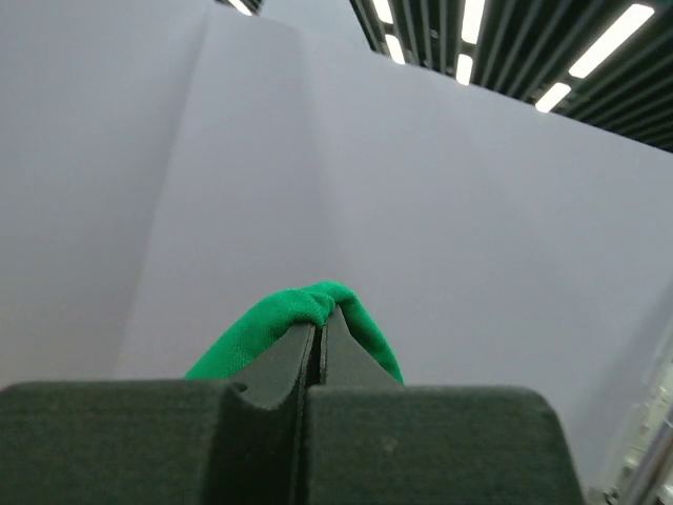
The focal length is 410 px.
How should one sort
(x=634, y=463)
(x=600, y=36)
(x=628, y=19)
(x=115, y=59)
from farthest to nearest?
1. (x=600, y=36)
2. (x=628, y=19)
3. (x=634, y=463)
4. (x=115, y=59)

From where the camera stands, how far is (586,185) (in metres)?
0.761

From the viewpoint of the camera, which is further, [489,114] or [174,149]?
[174,149]

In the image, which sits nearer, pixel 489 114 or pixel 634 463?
pixel 489 114

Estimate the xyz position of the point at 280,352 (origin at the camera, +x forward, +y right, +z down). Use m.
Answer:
(0.096, -0.014, 0.022)

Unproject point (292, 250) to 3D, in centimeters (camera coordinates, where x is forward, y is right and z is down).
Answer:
(83.1, -9.3, -1.3)

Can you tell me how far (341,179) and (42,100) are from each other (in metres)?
0.493

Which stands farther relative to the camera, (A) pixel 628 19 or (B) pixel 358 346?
(A) pixel 628 19

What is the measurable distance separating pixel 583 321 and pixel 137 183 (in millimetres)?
935

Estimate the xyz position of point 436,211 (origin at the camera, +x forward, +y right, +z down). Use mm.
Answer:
(793, 188, -88)

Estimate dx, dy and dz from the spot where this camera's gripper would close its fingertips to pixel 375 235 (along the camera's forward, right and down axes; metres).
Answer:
(0.661, 0.078, -0.063)

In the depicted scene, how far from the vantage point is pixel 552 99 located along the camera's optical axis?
3.346 m

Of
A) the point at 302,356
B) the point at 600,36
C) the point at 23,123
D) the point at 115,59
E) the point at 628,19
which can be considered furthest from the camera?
the point at 600,36

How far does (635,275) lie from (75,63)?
1.043 meters

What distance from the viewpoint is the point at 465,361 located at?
834 mm

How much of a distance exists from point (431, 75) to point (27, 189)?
2.299 ft

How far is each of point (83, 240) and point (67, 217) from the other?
6.3 cm

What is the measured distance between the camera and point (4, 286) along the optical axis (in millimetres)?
648

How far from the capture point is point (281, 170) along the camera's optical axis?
0.809 m

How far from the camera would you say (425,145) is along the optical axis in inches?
30.52

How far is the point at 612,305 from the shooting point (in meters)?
0.792

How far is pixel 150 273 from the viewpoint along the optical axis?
0.895 m

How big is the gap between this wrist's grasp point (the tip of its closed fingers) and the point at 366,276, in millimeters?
679

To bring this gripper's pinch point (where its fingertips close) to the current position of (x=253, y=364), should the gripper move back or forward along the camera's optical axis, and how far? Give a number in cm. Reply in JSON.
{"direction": "back", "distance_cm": 5.9}

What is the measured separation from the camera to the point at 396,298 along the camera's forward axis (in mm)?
826

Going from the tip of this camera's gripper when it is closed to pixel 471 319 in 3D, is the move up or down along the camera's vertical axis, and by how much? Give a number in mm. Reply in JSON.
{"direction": "down", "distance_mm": 104}

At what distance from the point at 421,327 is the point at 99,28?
0.771m
